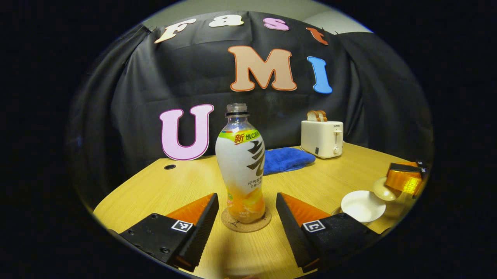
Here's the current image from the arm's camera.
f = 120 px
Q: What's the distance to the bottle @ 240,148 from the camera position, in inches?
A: 4.6
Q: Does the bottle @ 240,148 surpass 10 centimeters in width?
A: no
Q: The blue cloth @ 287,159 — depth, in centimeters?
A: 39.5
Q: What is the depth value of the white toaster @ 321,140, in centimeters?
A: 40.8
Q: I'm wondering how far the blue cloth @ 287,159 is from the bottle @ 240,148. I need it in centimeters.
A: 31.5
